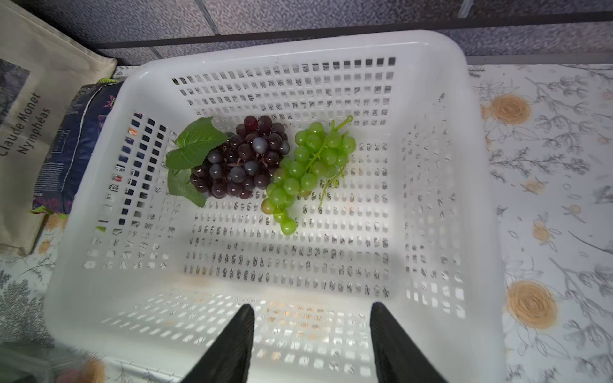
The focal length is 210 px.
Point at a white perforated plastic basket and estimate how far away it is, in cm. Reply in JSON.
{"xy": [477, 198], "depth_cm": 14.5}
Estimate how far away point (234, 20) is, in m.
0.329
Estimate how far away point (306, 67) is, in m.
0.221
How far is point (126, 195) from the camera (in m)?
0.236
